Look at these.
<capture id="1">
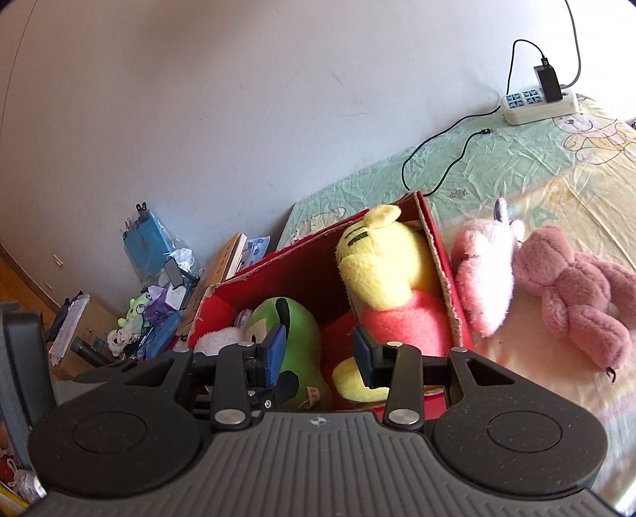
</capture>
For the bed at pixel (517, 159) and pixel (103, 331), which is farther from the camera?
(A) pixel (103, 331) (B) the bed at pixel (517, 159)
A
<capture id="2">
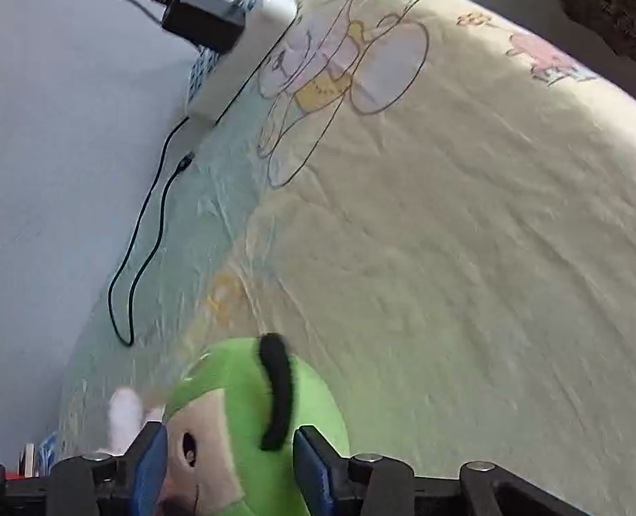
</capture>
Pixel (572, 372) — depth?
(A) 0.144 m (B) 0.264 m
A
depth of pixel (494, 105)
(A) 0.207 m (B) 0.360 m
A
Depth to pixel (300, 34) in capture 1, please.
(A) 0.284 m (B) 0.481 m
B
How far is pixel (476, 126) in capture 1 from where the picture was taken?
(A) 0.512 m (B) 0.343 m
A
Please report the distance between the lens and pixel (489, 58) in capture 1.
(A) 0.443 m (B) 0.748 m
A
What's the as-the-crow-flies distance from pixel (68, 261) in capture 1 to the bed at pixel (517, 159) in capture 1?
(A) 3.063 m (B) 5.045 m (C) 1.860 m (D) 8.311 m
C
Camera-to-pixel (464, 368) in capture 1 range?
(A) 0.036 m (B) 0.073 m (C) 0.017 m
B
